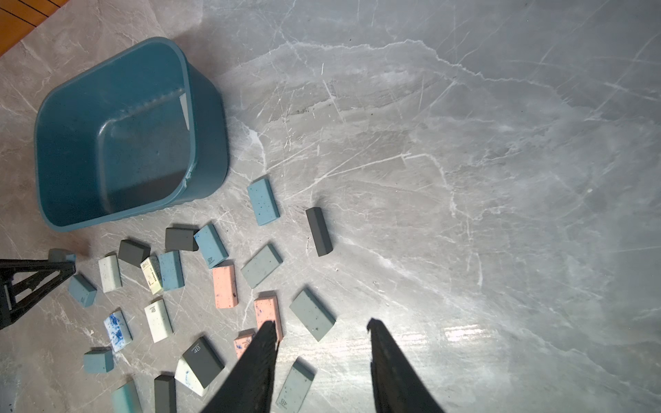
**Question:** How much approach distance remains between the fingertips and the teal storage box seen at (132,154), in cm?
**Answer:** 25.5 centimeters

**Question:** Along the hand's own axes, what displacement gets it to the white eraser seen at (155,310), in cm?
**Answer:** Left by 21.8 centimeters, then down by 16.2 centimeters, then forward by 14.4 centimeters

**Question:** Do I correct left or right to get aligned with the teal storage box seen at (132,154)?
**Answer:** Left

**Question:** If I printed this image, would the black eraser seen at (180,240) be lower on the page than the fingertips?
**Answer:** No

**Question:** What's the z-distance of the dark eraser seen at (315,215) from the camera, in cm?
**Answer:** 22.8 centimeters

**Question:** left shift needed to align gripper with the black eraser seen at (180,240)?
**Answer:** Yes

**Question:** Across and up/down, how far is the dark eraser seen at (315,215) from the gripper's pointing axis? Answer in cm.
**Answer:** Left by 0.9 centimeters, then down by 2.5 centimeters

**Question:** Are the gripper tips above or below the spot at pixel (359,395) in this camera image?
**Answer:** Above

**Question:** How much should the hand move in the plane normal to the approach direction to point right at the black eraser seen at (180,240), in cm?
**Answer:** Left by 18.1 centimeters, then down by 8.1 centimeters

